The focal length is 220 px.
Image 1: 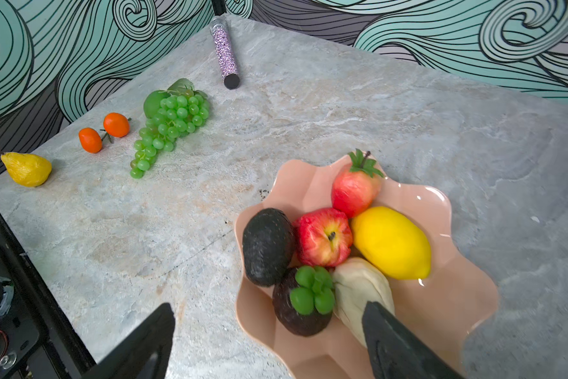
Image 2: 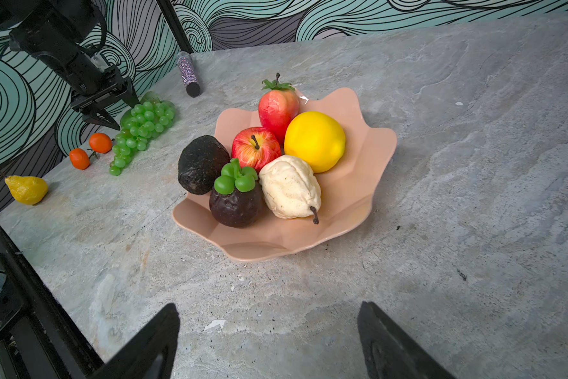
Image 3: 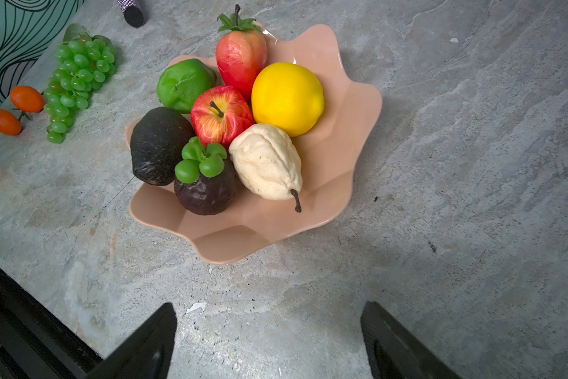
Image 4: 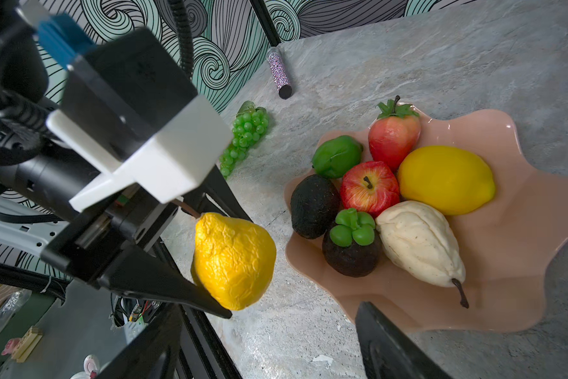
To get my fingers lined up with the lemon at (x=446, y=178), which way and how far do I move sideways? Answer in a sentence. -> The left/right gap between the gripper fingers and the lemon at (x=446, y=178) measures 16.9 cm to the right.
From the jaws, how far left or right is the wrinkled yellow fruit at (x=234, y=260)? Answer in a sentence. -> The side offset from the fingertips to the wrinkled yellow fruit at (x=234, y=260) works out to 1.8 cm to the left.
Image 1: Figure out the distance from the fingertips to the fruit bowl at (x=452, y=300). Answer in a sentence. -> The gap from the gripper tips to the fruit bowl at (x=452, y=300) is around 22.3 cm.
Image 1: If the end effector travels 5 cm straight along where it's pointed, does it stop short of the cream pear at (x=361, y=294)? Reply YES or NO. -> YES
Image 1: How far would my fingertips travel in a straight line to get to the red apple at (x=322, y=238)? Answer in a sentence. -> The red apple at (x=322, y=238) lies roughly 14.6 cm from the fingertips.
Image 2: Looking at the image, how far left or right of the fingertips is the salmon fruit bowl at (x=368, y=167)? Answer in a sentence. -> Measured left/right from the fingertips, the salmon fruit bowl at (x=368, y=167) sits 10.6 cm to the right.
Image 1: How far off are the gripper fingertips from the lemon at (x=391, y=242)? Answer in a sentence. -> Measured from the fingertips, the lemon at (x=391, y=242) is 18.1 cm away.
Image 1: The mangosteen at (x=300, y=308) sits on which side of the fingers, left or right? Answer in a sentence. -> Relative to my fingers, the mangosteen at (x=300, y=308) is on my right.
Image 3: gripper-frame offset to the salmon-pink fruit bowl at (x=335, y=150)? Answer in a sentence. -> Measured from the fingertips in the gripper frame, the salmon-pink fruit bowl at (x=335, y=150) lies 6.7 cm to the right, 2.6 cm up and 14.0 cm forward.
